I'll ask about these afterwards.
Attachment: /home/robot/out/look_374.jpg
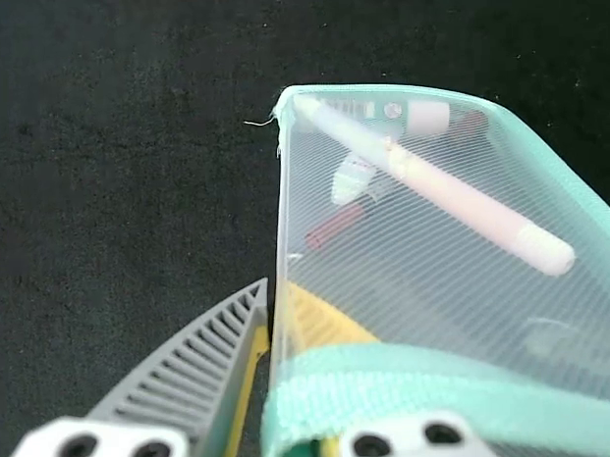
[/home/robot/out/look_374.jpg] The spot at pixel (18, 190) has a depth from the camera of 0.31 meters.
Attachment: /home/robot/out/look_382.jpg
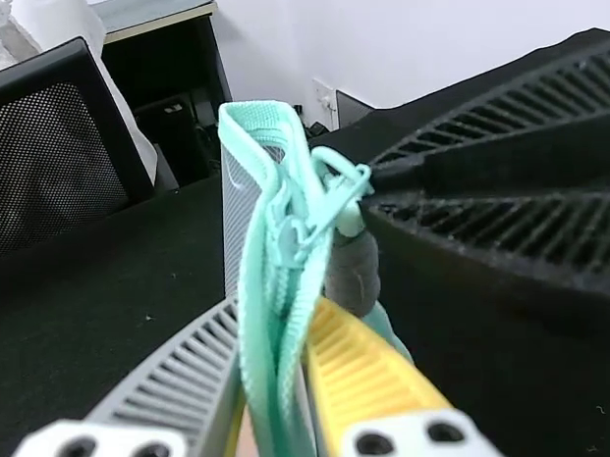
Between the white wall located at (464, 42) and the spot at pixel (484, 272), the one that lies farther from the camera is the white wall located at (464, 42).
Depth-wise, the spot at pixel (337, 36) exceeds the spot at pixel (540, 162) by 1.29 meters.
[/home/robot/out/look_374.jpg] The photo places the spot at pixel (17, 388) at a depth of 0.30 meters.
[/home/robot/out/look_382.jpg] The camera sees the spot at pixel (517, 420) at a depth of 0.27 meters.
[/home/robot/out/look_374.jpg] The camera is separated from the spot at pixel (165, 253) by 0.30 meters.
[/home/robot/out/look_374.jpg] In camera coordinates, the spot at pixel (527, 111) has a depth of 0.31 meters.
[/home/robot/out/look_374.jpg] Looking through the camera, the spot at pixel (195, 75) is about 0.31 meters away.
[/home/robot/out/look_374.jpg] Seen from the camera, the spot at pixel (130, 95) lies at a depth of 0.31 meters.
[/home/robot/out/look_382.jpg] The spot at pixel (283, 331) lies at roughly 0.10 meters from the camera.
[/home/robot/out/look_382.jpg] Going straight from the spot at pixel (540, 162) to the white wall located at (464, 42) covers 0.97 meters.
